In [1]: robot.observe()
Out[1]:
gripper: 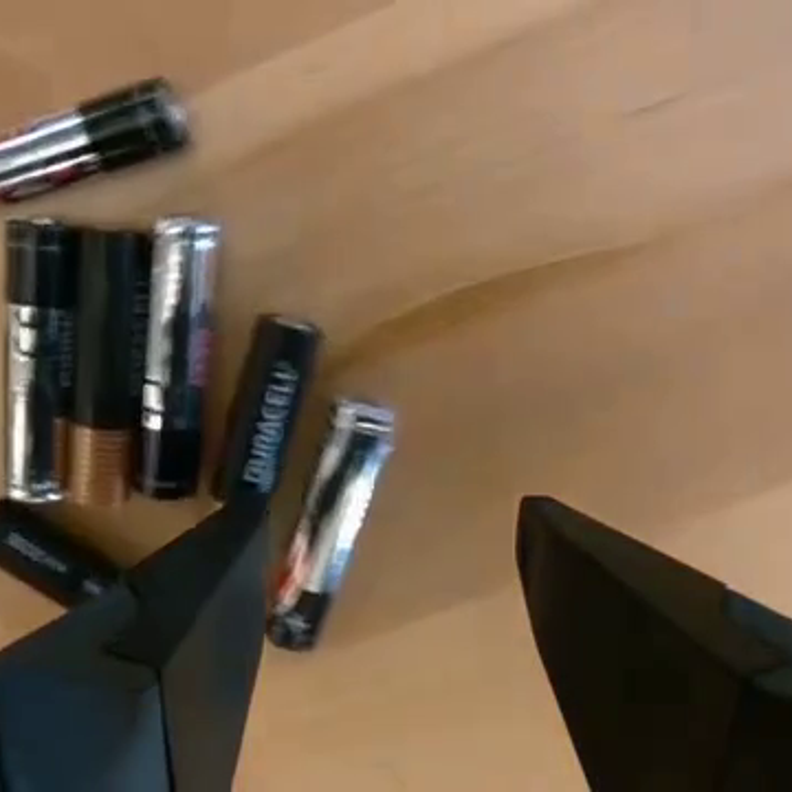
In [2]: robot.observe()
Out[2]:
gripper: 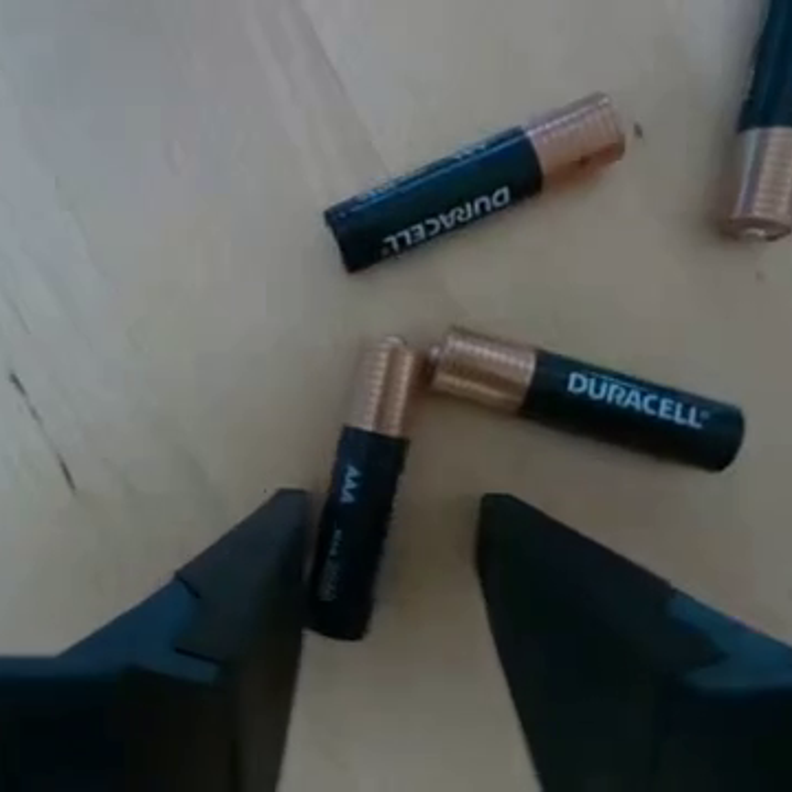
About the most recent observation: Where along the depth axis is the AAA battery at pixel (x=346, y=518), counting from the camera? 9.8 cm
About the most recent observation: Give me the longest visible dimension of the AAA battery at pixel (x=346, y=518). 4.3 cm
